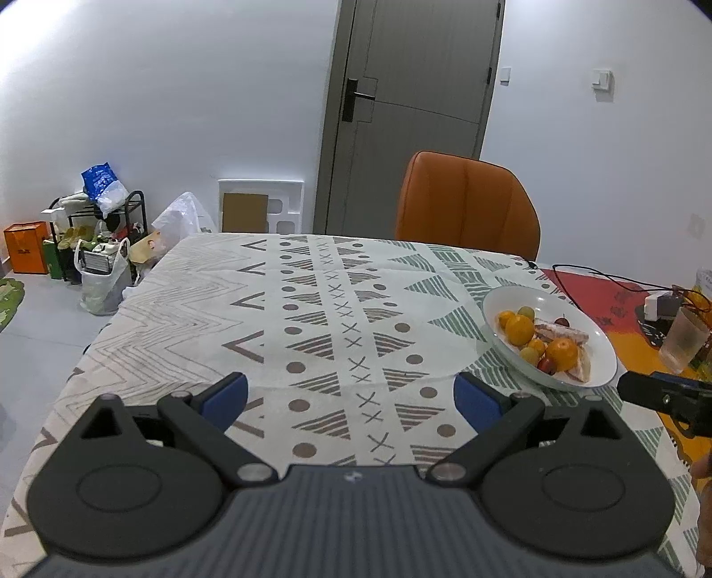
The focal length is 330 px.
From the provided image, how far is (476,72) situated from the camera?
1.416 m

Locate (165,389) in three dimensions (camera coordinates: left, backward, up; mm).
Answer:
(172, -260, -85)

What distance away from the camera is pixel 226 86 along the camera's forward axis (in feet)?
4.342

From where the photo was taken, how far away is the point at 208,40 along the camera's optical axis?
115.9 cm

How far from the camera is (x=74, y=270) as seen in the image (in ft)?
4.794

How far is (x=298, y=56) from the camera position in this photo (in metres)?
1.301

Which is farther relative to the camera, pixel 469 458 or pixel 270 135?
pixel 270 135

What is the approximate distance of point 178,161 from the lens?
4.866ft

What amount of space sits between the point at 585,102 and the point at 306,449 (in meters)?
1.399

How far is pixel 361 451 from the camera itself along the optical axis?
246mm

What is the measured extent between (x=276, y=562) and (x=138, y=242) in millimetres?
1832

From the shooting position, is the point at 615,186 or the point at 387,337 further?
the point at 615,186

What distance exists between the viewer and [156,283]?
398 mm

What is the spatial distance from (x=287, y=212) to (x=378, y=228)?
0.516 metres

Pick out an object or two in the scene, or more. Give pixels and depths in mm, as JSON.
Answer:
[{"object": "chair", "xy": [467, 205], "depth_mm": 877}, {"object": "door", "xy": [414, 111], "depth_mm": 1521}, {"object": "tablecloth", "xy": [312, 311], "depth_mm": 388}]

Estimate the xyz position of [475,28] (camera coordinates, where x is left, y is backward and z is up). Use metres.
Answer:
(-0.672, -1.270, 1.472)

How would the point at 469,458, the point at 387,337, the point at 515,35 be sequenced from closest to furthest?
the point at 469,458, the point at 387,337, the point at 515,35

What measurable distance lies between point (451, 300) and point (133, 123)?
1.827 m
